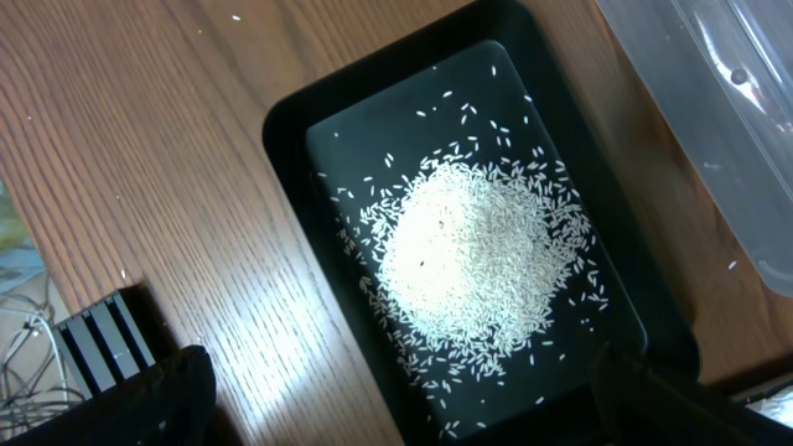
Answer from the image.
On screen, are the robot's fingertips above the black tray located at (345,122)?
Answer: no
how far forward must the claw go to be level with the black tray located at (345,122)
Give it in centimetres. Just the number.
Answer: 21.9
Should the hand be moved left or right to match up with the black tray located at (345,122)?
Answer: left
